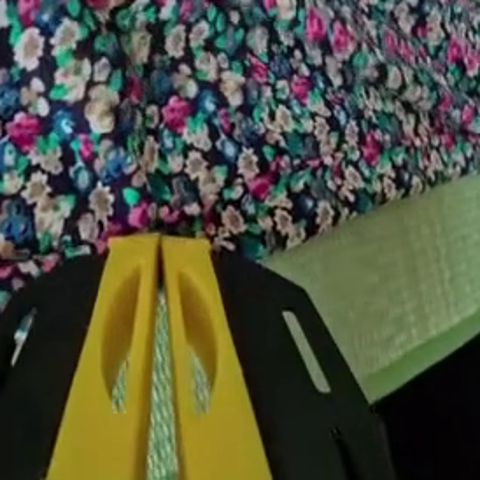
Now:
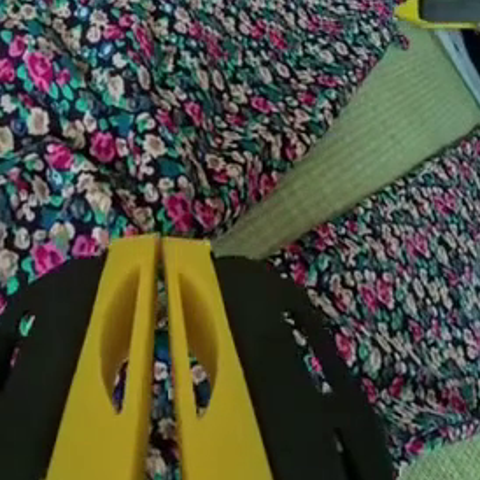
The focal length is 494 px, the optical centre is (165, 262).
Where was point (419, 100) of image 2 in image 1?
out of view
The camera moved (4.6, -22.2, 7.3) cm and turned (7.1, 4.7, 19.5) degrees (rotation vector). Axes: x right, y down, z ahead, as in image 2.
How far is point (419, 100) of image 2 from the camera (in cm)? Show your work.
Same point in image 1: out of view, so can't triangulate
Estimated depth ≈ 45.8 cm
